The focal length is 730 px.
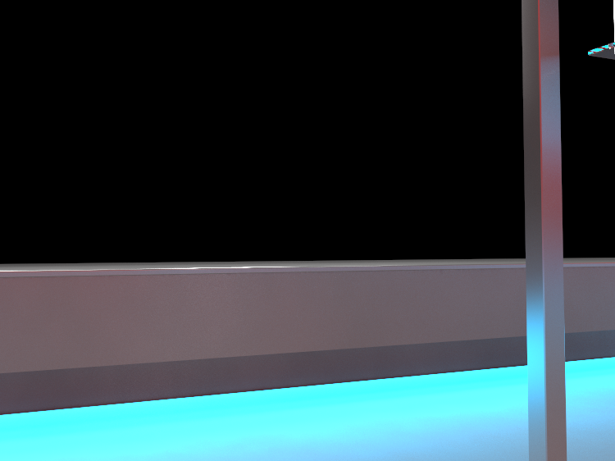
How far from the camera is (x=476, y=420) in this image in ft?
3.93

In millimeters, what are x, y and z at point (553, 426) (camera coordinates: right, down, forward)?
(224, 178, 655)

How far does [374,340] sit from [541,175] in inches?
30.2

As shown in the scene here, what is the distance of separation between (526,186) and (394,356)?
996mm

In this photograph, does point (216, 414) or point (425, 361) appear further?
point (425, 361)

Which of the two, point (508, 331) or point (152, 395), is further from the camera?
point (508, 331)

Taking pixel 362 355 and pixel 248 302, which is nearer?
pixel 248 302

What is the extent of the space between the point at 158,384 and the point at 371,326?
420 mm

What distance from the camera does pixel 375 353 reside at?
160 centimetres

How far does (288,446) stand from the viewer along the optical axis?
1.06 m

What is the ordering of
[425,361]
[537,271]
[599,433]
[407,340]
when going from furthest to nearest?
[425,361]
[407,340]
[599,433]
[537,271]

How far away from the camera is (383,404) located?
1331 millimetres

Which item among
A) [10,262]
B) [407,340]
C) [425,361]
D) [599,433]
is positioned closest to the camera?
[599,433]

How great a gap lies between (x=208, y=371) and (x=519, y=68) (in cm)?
168

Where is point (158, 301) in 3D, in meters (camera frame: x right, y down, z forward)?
(-0.24, 0.12, 1.22)

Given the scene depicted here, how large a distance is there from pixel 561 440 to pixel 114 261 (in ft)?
4.97

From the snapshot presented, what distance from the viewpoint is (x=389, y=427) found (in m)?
1.16

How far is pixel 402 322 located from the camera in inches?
55.1

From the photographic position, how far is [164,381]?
1418mm

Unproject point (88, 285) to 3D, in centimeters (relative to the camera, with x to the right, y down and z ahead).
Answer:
(-34, 9, 118)

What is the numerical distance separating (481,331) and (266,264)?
1.66 feet

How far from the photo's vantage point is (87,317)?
3.85 feet

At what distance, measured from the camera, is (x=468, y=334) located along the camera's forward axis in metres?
1.46
